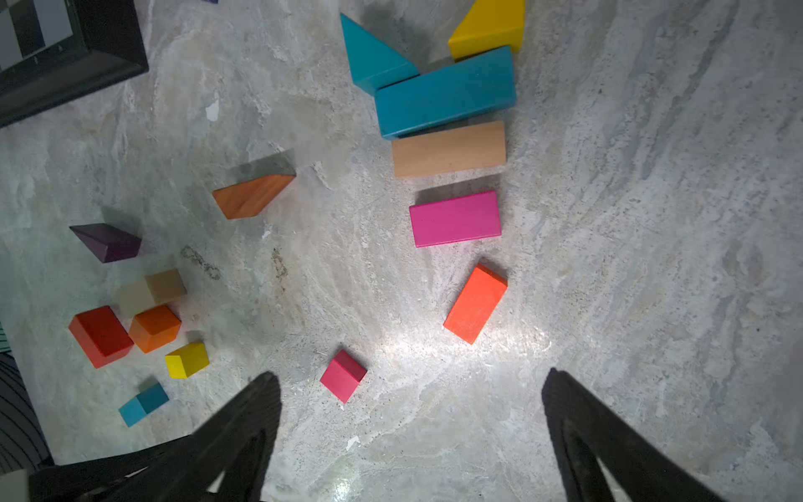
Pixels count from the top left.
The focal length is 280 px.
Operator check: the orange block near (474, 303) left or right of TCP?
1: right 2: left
1
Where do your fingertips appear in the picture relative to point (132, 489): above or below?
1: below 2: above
2
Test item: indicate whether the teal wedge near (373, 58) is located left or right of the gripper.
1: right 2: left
2
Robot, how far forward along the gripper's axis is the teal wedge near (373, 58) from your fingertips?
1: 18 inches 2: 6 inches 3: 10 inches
2
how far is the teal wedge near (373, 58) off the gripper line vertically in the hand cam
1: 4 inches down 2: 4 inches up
2
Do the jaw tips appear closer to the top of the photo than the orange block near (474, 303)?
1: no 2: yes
1
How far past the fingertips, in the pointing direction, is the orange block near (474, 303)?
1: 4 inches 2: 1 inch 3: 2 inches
1
